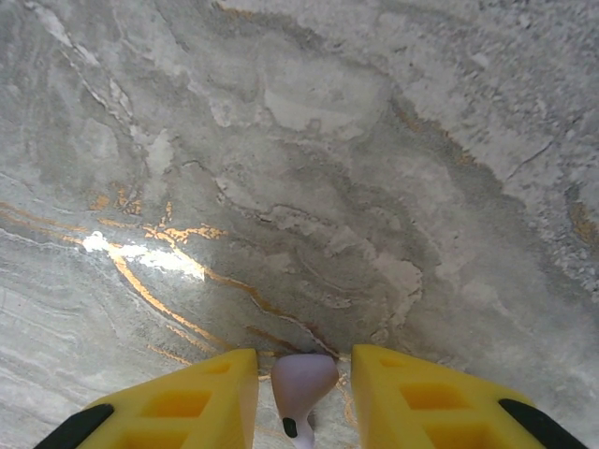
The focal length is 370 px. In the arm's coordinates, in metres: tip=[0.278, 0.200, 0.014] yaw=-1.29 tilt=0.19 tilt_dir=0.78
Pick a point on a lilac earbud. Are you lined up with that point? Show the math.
Lilac earbud: pixel (302, 381)
Spot straight below the gripper: (305, 362)
Offset right in the picture ≈ 0.000 m
Offset up in the picture ≈ 0.000 m
Picture right, in the arm's axes = (cos(yaw), sin(yaw)) = (cos(-1.29), sin(-1.29)) = (0.277, -0.961)
Picture up, in the arm's axes = (-sin(yaw), cos(yaw)) = (0.961, 0.277)
Move = offset right * picture right + offset up * picture up = 0.000 * (0.277, -0.961) + 0.000 * (0.961, 0.277) = (0.000, 0.000) m
Target = tip + move = (0.278, 0.200) + (0.000, 0.000) = (0.278, 0.200) m
Length of the move = sqrt(0.000^2 + 0.000^2) = 0.000 m
Lined up (within 0.02 m)? 0.000 < 0.02, so yes
